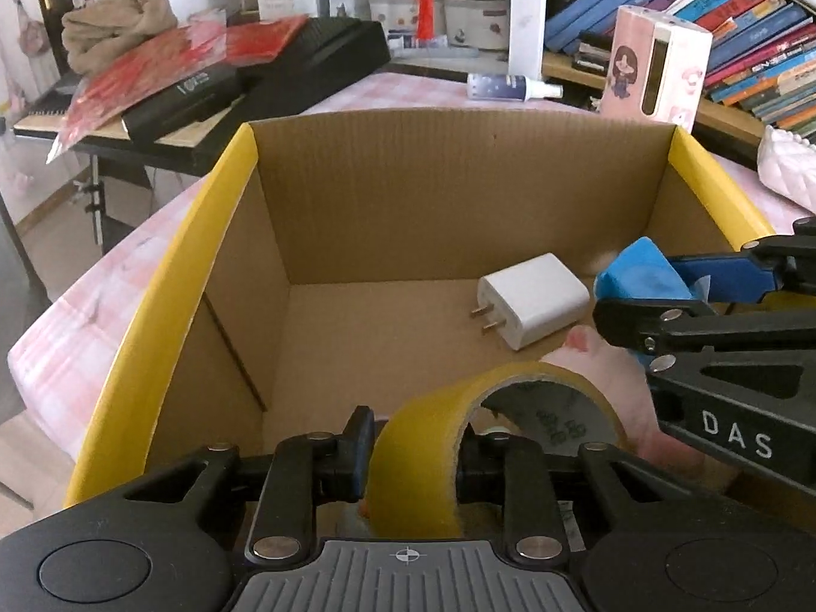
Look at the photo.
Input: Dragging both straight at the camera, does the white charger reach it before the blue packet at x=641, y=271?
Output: no
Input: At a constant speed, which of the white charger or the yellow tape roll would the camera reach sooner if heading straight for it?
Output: the yellow tape roll
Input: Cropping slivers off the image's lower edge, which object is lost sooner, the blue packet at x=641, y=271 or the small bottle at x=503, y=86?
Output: the blue packet
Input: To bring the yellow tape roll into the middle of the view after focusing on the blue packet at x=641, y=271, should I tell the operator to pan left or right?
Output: left
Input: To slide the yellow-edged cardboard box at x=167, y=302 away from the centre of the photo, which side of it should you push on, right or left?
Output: right
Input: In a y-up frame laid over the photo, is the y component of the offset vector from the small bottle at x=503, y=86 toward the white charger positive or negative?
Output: negative
